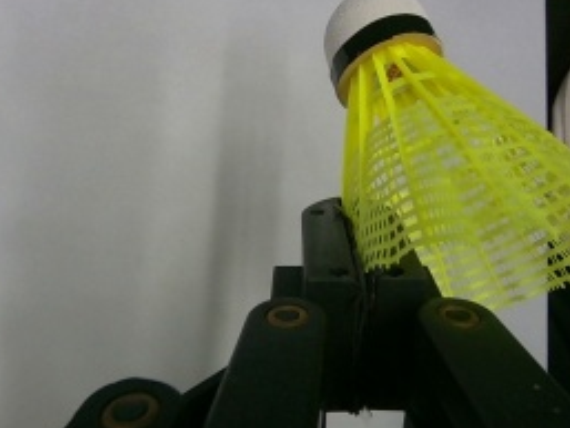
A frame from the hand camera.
Pixel column 551, row 253 lies at roughly 8.5 centimeters from the camera.
The range from the camera to pixel column 500, row 300 is 9.3 centimeters.
From the viewpoint of this photo, pixel column 269, row 29 is 22.4 centimeters away.
The distance between the lens and pixel column 384, row 389 is 8.3 centimeters.
Measured from the camera, the farther of pixel column 433, row 47 and pixel column 424, row 420 is pixel column 433, row 47.
